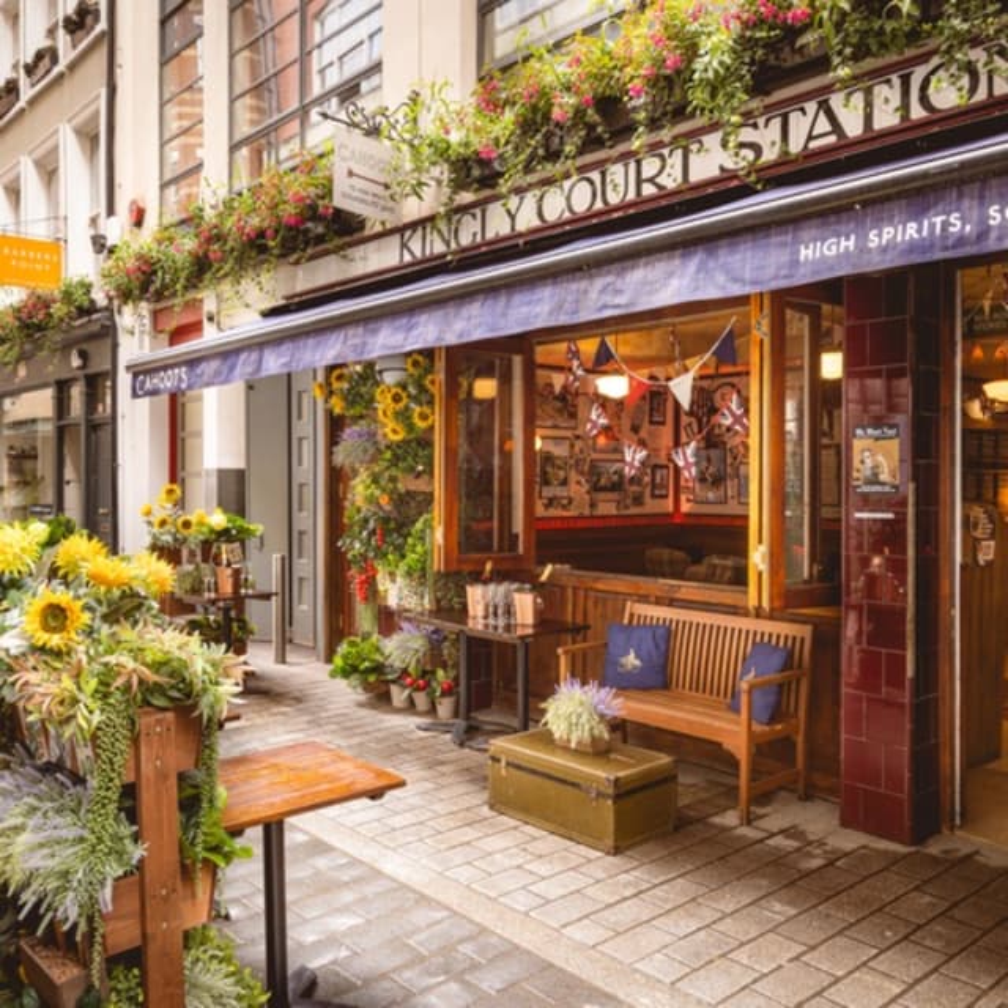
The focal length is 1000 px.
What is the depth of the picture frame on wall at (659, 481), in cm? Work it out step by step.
Edge pixels: (659, 464), (659, 498)
Physical size ≈ 39.6 cm
Size in the image = 498 − 464 = 34 px
Distance from the camera = focal length × physical size ÷ size in the image = 1000 × 39.6 ÷ 34 = 1164.7 cm
